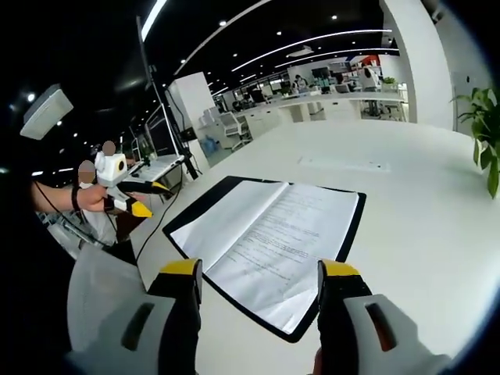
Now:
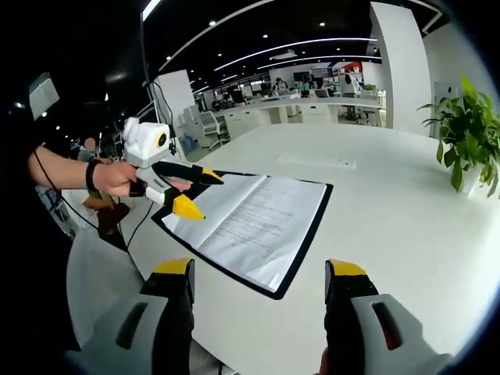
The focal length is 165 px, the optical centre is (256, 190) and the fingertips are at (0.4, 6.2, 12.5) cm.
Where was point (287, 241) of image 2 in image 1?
[311, 271]
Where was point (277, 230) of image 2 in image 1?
[300, 255]
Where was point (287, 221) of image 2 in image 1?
[313, 244]
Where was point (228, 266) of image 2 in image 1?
[238, 298]
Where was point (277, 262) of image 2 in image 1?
[296, 301]
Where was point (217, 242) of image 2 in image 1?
[228, 268]
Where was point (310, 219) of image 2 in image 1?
[340, 240]
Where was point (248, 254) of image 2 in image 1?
[262, 286]
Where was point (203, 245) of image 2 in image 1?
[212, 270]
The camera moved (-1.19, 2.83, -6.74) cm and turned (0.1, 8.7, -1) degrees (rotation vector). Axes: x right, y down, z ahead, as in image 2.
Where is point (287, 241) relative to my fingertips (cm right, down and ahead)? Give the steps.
Match in image 1: (311, 271)
Lens distortion: too large to triangulate
Estimated depth: about 28.9 cm
Right of the camera: about 5.7 cm
Down from the camera: about 9.3 cm
Offset = (right, down, depth) - fingertips = (5.7, 9.3, 28.9) - (0.4, 6.2, 12.5) = (5.3, 3.1, 16.4) cm
Between the fingers? no
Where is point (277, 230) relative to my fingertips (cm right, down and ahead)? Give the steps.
Match in image 1: (300, 255)
Lens distortion: too large to triangulate
Estimated depth: about 32.0 cm
Right of the camera = (x - centre x) * depth / focal length = (277 - 256) * 32.0 / 165 = 4.1 cm
Down from the camera = (y - centre y) * depth / focal length = (230 - 190) * 32.0 / 165 = 7.8 cm
Offset = (right, down, depth) - fingertips = (4.1, 7.8, 32.0) - (0.4, 6.2, 12.5) = (3.7, 1.6, 19.5) cm
Between the fingers? no
